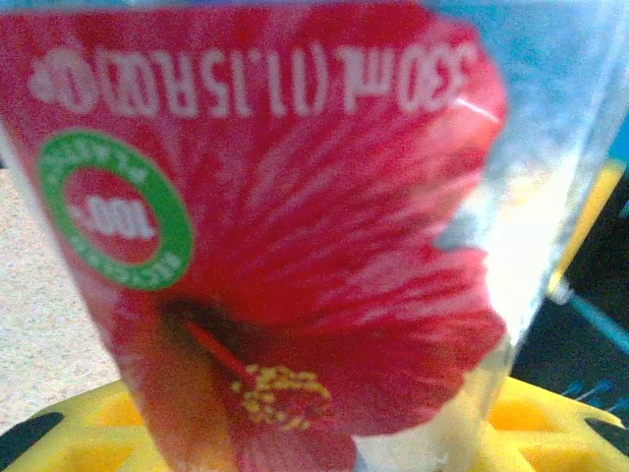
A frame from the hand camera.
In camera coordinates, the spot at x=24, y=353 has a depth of 392 millimeters.
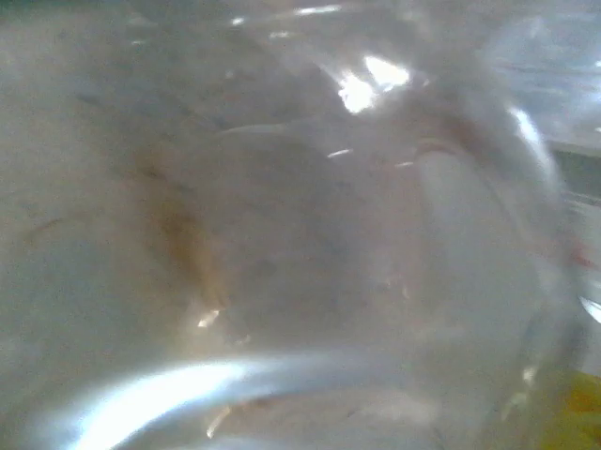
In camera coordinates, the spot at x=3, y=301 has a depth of 59 millimeters.
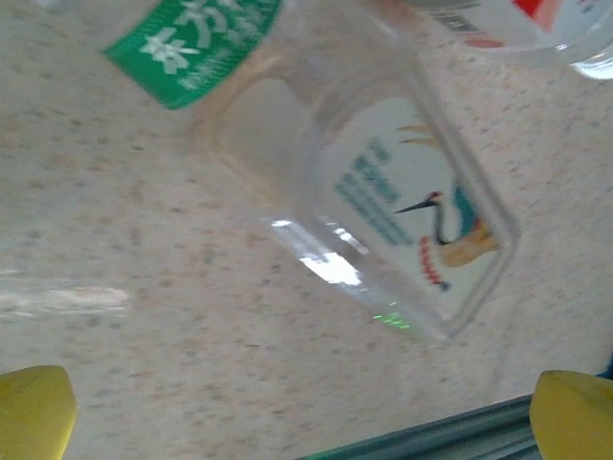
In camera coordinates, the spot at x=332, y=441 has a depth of 237 millimeters.
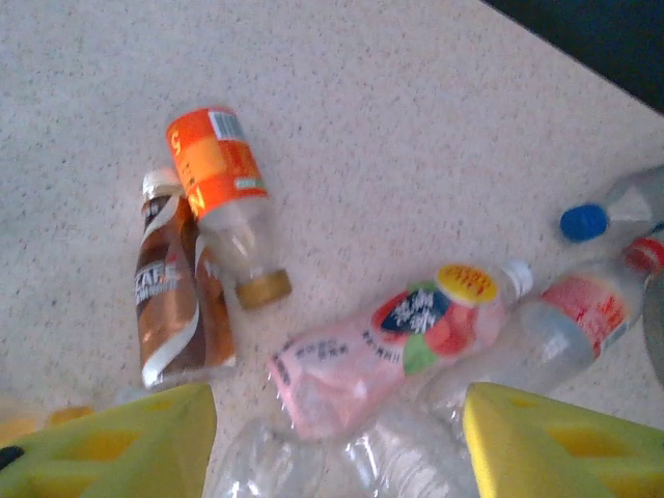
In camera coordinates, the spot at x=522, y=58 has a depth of 436 millimeters.
